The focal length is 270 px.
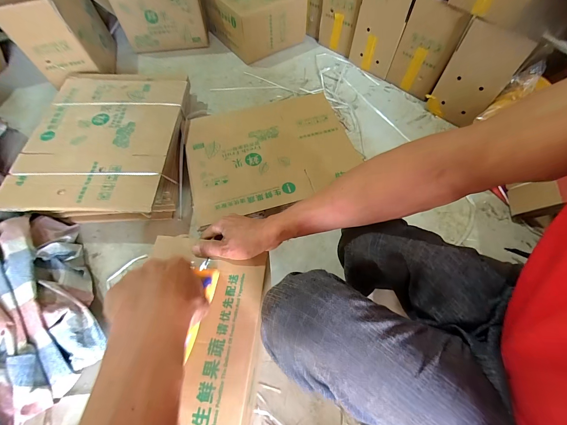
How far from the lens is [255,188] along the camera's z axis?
81.2 centimetres

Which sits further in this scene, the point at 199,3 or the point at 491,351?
the point at 199,3

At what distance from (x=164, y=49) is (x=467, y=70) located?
4.108 feet

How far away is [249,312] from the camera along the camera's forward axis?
0.41 meters

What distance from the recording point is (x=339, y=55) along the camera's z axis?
129.5 cm

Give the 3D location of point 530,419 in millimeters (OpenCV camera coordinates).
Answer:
(221, 186, 242)

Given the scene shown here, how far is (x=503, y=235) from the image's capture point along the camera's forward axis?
0.84 metres

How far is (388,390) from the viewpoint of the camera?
249 mm

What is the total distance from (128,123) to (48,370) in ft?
2.20

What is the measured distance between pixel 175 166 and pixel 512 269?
0.88 m

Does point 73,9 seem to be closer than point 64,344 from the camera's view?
No

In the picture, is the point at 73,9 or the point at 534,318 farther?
the point at 73,9

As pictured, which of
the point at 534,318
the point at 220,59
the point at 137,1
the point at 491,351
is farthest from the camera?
the point at 220,59

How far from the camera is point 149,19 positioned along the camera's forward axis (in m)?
1.16

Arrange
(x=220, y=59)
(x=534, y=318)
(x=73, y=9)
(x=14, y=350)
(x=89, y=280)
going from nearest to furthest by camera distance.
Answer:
(x=534, y=318) → (x=14, y=350) → (x=89, y=280) → (x=73, y=9) → (x=220, y=59)

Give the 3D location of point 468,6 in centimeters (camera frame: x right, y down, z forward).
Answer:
(56.2, -62.7, 82.6)

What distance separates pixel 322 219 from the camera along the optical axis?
0.38 metres

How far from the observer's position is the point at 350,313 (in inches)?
10.21

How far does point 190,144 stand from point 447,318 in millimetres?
819

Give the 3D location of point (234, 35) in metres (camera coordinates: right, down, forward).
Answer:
(-0.217, -0.787, 1.206)

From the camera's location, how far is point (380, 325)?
26.7 centimetres

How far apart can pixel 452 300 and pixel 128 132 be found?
917mm

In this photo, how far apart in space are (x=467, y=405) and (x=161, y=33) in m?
1.54
